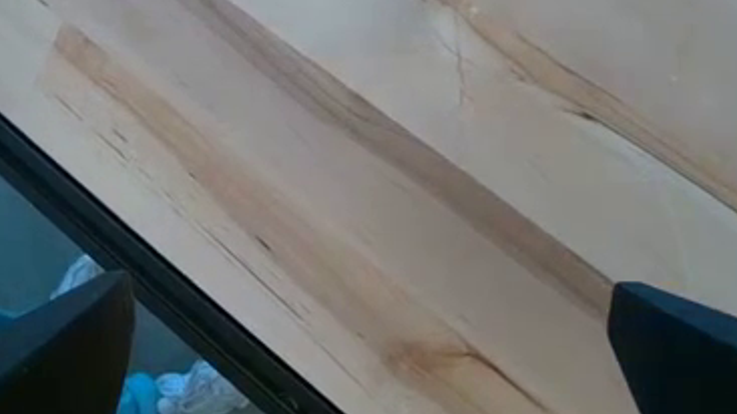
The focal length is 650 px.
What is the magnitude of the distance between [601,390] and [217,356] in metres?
0.14

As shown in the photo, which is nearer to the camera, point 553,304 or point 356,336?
point 553,304

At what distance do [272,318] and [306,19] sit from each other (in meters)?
0.11

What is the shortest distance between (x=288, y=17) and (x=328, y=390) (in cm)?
13.3

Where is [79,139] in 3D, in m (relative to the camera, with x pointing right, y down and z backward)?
(-0.117, -0.027, -0.254)

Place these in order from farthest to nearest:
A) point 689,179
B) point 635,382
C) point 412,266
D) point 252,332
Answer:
1. point 252,332
2. point 412,266
3. point 689,179
4. point 635,382

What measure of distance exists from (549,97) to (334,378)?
121 millimetres

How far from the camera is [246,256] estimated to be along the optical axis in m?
0.24

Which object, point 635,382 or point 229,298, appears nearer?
point 635,382

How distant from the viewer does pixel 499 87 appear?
204mm

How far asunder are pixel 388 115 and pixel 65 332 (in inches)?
5.95

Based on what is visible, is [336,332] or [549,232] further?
[336,332]

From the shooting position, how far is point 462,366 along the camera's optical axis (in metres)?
0.22

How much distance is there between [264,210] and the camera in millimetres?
234

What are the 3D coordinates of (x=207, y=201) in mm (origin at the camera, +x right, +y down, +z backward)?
(-60, -2, -240)

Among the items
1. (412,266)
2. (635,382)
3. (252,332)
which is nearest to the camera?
(635,382)

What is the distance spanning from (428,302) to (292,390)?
0.211ft

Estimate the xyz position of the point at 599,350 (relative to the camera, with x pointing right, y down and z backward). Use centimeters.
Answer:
(7.1, 4.4, -20.7)

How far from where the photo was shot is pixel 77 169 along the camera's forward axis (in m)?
0.26

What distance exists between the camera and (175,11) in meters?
0.23

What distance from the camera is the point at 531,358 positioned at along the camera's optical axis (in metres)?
0.21

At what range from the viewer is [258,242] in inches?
9.30

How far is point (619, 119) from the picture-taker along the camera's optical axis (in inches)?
7.71
